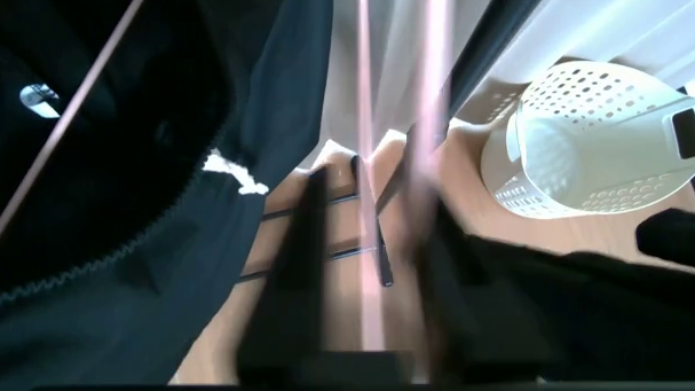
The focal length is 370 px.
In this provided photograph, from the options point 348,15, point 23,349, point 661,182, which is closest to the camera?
point 23,349

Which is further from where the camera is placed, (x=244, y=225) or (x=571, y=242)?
(x=571, y=242)

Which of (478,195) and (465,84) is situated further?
(478,195)

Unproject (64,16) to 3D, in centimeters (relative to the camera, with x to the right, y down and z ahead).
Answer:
(-13.4, -8.5, 17.3)

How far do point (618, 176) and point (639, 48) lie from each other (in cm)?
34.0

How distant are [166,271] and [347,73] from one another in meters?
0.524

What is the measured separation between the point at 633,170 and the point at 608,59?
0.992 feet

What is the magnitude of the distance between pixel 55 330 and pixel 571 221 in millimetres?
1309

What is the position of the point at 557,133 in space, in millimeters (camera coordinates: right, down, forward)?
(667, -199, 1206)

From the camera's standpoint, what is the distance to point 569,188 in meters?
1.196

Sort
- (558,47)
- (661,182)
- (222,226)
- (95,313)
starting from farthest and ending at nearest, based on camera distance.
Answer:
(661,182) > (558,47) > (222,226) > (95,313)

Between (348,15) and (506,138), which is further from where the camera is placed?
(506,138)

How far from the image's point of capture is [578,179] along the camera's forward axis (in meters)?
1.181

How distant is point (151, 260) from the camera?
0.258m

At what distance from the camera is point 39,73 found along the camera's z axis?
0.565ft

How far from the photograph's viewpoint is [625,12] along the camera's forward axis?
2.382 ft

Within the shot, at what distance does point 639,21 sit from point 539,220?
23.64 inches

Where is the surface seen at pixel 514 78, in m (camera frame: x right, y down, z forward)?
(0.403, -0.283, 0.910)

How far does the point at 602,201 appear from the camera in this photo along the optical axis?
3.369 ft

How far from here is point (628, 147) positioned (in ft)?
3.385

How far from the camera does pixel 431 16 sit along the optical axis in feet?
2.084

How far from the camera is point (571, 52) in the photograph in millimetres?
888

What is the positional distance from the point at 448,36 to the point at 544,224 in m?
0.765
